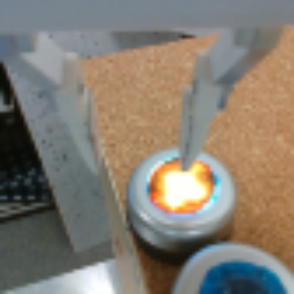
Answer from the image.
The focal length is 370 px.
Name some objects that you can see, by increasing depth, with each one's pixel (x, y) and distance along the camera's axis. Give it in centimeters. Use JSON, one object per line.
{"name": "round silver tin", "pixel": [194, 271], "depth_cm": 18.5}
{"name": "round silver tin", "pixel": [166, 232], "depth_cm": 20.6}

